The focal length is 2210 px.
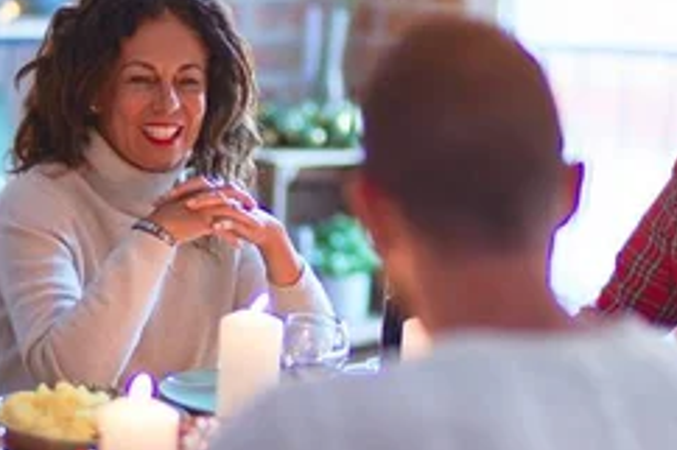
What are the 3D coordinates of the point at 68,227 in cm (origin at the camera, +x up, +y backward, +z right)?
(0, -291, -36)

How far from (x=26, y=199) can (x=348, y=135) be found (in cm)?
200

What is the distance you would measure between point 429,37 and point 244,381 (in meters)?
1.02

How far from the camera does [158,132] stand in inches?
116

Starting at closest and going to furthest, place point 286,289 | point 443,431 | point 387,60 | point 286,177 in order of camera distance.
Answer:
1. point 443,431
2. point 387,60
3. point 286,289
4. point 286,177

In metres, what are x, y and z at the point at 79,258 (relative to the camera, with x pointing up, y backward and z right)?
(-0.04, -2.93, -0.34)

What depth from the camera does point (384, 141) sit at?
1.44 m

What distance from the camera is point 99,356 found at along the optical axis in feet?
8.95

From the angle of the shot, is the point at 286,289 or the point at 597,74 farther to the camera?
the point at 597,74

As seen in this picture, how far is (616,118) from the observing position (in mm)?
4872

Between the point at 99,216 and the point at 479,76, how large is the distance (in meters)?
1.58

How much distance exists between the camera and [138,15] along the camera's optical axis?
295cm

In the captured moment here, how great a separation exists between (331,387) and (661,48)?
360 cm

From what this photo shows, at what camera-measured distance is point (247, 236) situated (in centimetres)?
282

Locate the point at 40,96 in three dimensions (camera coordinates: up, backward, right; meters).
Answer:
(0.17, -2.99, -0.40)

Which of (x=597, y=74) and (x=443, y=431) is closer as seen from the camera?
(x=443, y=431)

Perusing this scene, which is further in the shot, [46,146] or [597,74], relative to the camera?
[597,74]

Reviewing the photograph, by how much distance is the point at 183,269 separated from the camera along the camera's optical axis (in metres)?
2.98

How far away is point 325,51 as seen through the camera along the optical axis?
4.99 metres

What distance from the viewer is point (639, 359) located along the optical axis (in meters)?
1.35

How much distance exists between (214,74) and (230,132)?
0.31 feet

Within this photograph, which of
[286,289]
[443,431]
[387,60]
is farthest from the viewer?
[286,289]

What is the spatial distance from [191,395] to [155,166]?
1.56 ft
